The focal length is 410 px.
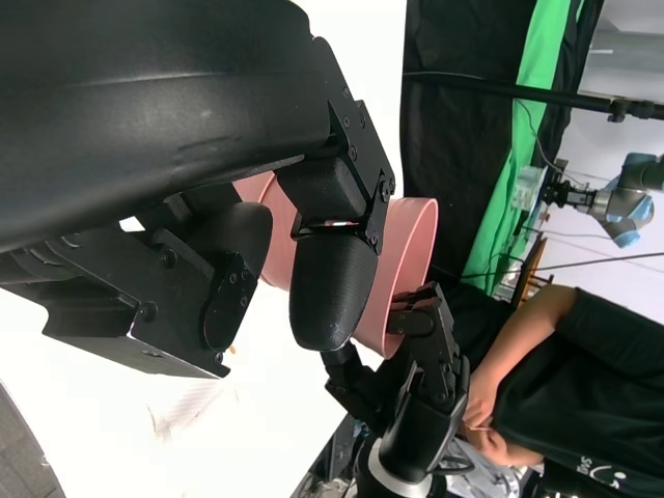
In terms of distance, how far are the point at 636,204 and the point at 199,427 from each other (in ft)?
4.388

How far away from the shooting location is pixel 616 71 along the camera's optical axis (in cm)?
149.6

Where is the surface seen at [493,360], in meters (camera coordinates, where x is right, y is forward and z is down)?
(0.341, 0.899, 0.245)

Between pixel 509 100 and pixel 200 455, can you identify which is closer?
pixel 200 455

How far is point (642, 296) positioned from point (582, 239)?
0.397 meters

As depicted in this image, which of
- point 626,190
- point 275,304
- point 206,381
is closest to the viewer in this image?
point 206,381

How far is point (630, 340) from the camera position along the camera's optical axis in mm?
790

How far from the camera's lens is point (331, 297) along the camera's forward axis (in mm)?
119

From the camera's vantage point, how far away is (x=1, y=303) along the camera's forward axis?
0.721 feet

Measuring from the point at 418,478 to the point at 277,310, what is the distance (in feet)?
0.815

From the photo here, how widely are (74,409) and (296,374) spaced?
313 mm

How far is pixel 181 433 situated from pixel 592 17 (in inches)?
55.51

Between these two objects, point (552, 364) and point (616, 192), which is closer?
point (552, 364)

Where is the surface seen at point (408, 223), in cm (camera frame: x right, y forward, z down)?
(4.7, 27.4, -1.7)

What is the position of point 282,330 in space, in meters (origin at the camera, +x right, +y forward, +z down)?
(-0.066, 0.493, 0.098)

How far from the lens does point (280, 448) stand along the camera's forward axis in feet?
1.950

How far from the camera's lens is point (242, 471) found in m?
0.516

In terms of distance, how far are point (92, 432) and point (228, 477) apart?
0.243m

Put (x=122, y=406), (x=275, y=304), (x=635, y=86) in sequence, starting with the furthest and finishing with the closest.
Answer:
(x=635, y=86) > (x=275, y=304) > (x=122, y=406)

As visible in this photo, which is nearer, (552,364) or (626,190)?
(552,364)

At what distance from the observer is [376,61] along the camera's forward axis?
491mm

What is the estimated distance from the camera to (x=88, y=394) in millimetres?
287

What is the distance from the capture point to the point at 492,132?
887mm
